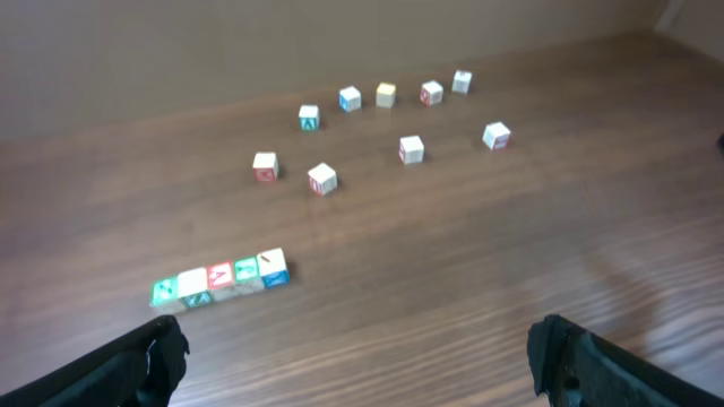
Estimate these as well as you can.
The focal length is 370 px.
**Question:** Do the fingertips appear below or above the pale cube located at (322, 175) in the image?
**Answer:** below

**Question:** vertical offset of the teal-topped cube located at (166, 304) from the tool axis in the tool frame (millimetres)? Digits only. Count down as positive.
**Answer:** 206

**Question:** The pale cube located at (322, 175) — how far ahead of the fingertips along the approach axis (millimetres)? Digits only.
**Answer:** 420

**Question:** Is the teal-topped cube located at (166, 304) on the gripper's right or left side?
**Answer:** left

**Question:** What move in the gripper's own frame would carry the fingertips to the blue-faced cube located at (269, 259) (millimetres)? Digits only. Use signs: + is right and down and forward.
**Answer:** -110, 177, 291

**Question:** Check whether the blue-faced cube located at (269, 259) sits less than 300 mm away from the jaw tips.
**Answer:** no

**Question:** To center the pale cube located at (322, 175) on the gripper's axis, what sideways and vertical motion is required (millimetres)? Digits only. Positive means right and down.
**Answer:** -57, 122

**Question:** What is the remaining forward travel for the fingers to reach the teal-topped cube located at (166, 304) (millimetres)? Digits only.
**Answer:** 244

